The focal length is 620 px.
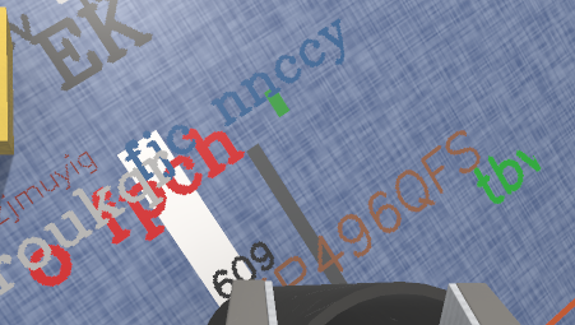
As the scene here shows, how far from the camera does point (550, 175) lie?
315mm

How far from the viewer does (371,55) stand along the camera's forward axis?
11.20 inches

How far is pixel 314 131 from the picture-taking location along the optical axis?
0.27 metres

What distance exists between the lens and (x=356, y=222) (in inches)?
10.80

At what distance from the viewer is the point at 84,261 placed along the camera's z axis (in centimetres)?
23.0

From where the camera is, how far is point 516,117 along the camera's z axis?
1.019 ft
